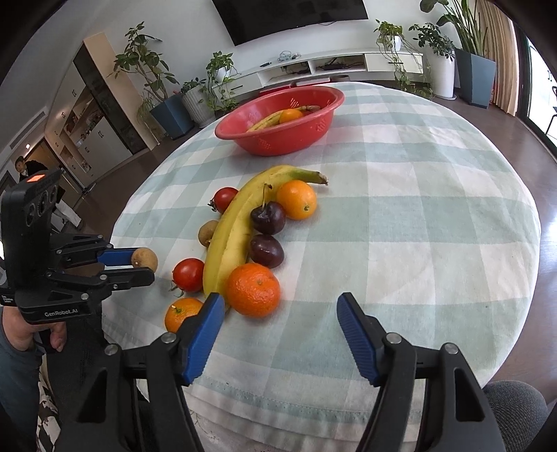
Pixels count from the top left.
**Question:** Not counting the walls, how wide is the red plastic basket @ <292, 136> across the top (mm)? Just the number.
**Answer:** 182

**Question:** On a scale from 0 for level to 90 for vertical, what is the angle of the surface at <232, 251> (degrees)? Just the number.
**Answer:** 49

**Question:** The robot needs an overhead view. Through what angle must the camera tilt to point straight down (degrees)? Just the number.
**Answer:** 44

